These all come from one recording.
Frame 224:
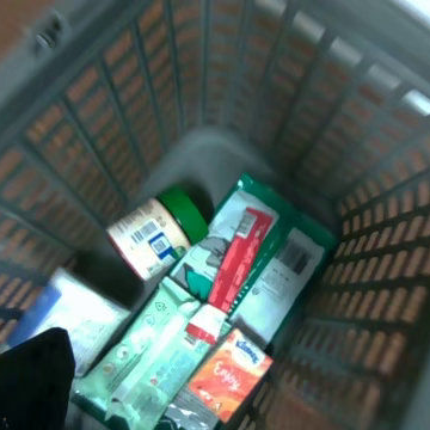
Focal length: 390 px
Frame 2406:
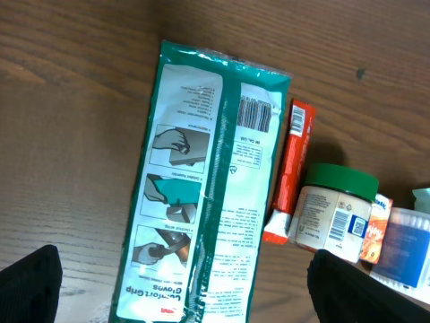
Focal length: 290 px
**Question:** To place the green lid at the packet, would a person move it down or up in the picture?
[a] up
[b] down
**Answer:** b

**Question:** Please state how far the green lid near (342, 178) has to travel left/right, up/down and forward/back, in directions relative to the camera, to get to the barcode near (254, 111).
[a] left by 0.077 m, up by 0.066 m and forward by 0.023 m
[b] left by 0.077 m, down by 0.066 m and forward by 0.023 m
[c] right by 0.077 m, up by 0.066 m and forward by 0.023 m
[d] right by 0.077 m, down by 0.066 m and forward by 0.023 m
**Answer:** a

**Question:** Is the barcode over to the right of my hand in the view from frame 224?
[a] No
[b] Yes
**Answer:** b

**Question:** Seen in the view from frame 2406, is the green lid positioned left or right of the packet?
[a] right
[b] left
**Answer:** a

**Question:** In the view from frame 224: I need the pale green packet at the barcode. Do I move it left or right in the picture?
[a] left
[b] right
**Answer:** b

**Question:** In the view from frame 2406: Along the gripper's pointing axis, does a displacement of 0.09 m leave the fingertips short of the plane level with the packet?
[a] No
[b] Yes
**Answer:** b

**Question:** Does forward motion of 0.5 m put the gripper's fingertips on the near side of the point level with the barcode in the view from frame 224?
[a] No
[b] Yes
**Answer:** a

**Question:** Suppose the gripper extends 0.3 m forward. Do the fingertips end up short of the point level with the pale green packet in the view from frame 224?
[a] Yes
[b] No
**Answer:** b

